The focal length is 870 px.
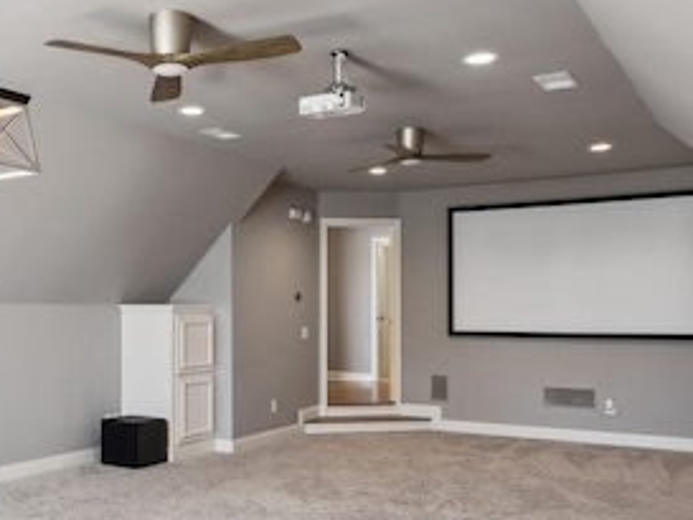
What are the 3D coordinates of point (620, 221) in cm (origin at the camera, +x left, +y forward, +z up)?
(-269, 966, 36)

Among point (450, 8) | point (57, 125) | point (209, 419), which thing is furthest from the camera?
point (209, 419)

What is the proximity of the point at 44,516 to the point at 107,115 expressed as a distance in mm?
2792

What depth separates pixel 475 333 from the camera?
10.2m

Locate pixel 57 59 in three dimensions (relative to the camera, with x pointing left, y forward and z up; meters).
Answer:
(1.60, 4.67, 1.12)

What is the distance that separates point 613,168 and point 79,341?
5.52 metres

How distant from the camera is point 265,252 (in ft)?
30.2

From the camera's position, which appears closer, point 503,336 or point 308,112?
point 308,112

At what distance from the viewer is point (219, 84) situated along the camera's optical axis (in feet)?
17.5

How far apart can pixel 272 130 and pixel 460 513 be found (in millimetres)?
3091

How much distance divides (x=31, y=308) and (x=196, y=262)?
6.81ft

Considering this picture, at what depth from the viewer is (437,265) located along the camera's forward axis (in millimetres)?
10478

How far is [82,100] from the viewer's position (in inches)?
215

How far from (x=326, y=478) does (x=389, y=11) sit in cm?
419

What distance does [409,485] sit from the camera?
23.2 feet

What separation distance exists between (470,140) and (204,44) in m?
3.51

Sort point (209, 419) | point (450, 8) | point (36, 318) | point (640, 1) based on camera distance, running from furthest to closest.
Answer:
point (209, 419)
point (36, 318)
point (450, 8)
point (640, 1)

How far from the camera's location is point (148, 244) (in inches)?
300

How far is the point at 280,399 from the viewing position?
9373 millimetres

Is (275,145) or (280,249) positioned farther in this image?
(280,249)

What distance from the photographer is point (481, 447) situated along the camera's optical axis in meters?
9.03

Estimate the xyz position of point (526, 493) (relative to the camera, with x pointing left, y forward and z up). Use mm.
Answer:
(-1319, 6927, -1779)

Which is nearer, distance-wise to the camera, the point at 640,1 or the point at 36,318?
the point at 640,1
